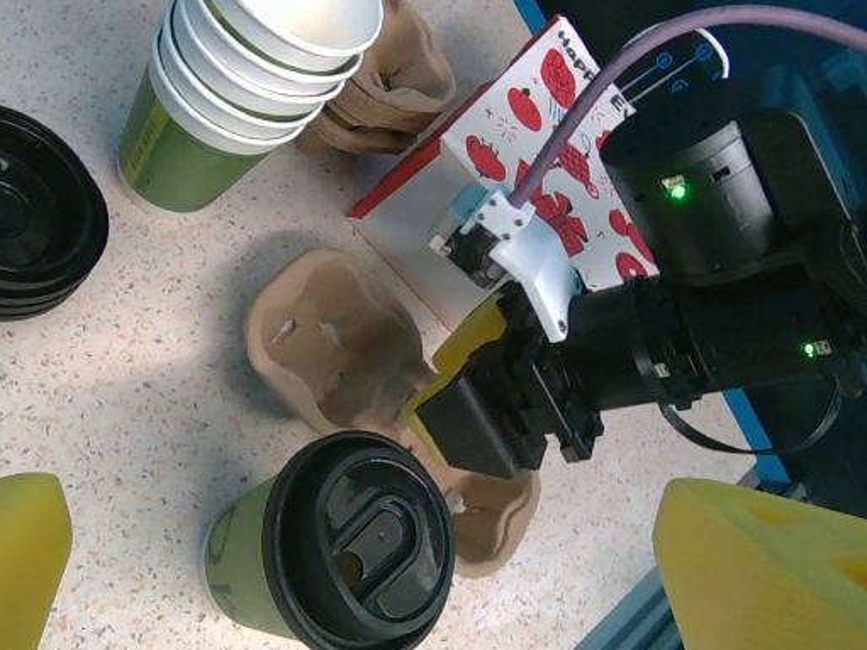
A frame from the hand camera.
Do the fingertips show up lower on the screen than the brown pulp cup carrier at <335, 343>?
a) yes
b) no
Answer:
a) yes
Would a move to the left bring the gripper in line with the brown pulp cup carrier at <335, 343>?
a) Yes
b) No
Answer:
a) Yes
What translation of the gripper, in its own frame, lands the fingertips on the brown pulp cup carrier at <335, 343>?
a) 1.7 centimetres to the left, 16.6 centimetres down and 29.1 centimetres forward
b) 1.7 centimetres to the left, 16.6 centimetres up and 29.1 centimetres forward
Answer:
a) 1.7 centimetres to the left, 16.6 centimetres down and 29.1 centimetres forward
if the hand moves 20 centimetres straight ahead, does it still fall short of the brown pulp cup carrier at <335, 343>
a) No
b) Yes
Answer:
b) Yes
